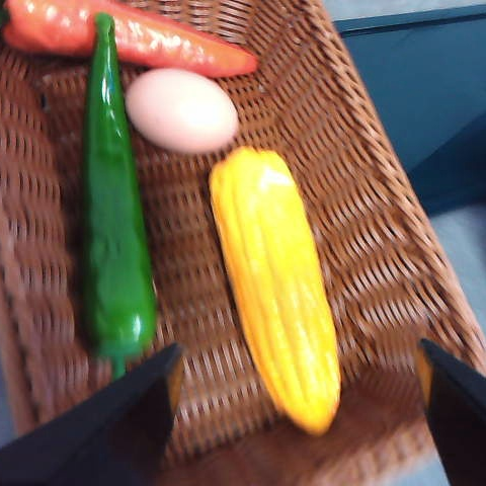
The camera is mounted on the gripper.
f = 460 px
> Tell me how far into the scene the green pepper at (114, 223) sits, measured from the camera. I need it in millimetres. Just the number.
223
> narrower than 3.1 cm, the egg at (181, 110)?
No
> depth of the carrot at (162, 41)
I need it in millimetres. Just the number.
254
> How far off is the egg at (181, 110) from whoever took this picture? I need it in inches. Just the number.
9.5
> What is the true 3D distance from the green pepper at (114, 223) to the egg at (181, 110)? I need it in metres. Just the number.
0.069
